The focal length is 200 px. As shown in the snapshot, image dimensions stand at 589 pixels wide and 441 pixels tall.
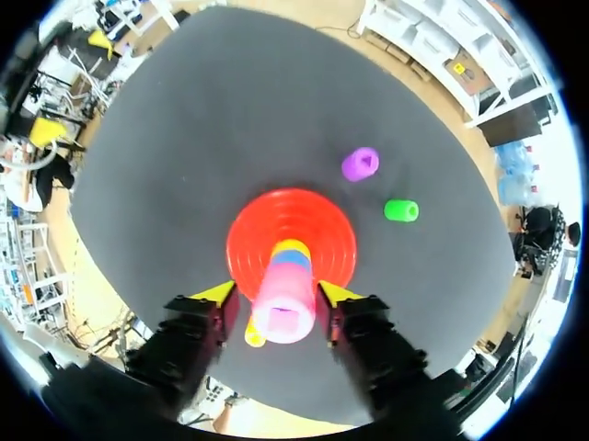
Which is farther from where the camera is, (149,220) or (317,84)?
(149,220)

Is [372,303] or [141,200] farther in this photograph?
[141,200]

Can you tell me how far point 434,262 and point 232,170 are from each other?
35.8 cm

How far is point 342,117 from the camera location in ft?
0.81

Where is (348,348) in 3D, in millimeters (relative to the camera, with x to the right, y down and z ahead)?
(26, 54, 61)

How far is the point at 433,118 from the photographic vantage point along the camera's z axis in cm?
23.8

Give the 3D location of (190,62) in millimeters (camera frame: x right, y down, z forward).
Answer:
(-176, -288, 250)

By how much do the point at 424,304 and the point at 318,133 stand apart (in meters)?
0.34

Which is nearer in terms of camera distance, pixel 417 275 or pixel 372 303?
pixel 372 303

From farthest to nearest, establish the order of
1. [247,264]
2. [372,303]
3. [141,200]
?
[141,200] → [247,264] → [372,303]

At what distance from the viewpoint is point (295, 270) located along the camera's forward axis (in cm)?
13.8

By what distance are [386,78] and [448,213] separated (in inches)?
10.09

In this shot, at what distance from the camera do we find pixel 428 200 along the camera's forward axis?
247mm

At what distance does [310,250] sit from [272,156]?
133mm

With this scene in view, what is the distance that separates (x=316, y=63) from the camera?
243mm

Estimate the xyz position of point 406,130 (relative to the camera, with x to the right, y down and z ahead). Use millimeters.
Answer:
(195, -135, 243)

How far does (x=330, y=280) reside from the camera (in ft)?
0.78

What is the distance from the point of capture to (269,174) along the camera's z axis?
0.844 ft

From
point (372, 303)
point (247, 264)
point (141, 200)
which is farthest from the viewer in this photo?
point (141, 200)

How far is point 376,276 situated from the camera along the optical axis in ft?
0.84

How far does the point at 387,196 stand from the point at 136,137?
43.7 centimetres

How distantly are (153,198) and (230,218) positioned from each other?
0.14 meters

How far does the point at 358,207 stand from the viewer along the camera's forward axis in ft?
0.83
